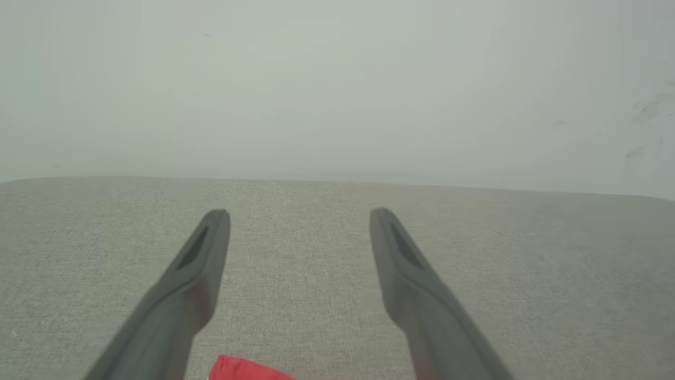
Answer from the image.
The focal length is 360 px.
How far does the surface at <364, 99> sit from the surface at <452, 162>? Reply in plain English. roughly 22.3 centimetres
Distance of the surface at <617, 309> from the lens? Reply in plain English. Roughly 32.3 centimetres from the viewpoint.
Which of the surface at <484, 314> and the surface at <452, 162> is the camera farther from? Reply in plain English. It's the surface at <452, 162>.
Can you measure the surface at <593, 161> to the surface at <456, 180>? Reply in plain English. 29.5 centimetres or so.
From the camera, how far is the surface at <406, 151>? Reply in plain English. Its depth is about 67.4 centimetres.
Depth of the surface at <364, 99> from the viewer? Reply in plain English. Roughly 61.2 centimetres from the viewpoint.
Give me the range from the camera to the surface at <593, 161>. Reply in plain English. Approximately 75.7 centimetres.
